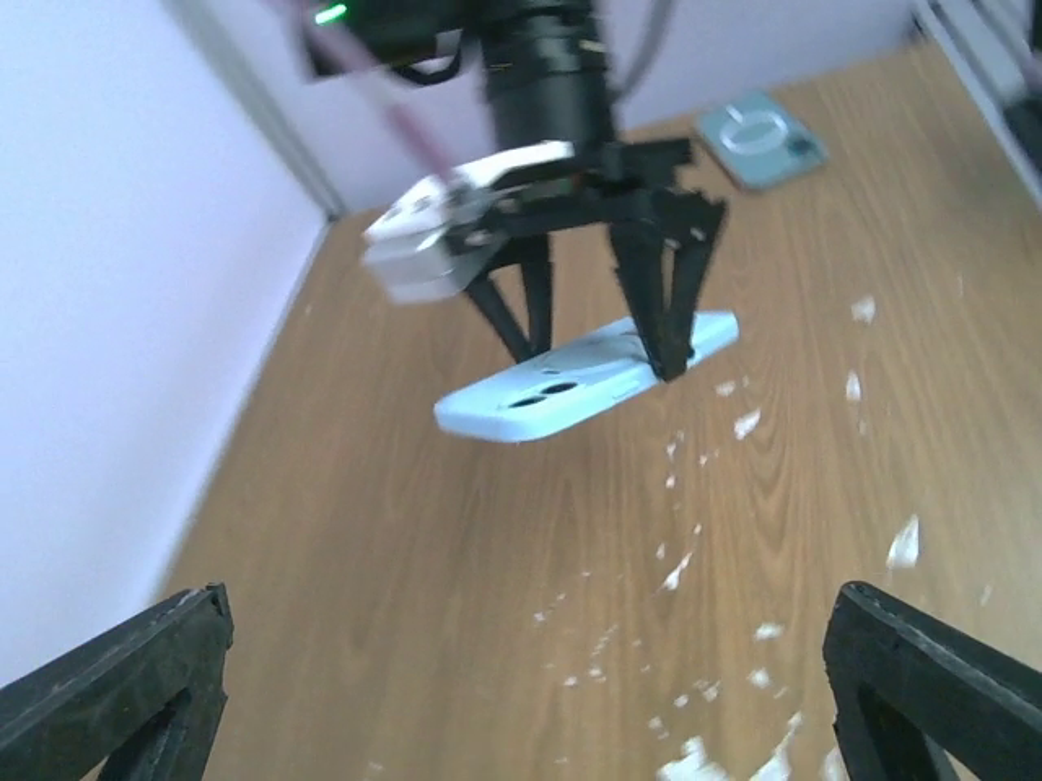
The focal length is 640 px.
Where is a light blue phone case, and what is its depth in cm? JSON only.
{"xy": [766, 147], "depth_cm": 57.9}
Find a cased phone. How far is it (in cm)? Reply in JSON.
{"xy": [541, 397], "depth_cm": 26.0}
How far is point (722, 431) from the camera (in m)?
0.426
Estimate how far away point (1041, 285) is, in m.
0.399
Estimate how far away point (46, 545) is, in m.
0.505
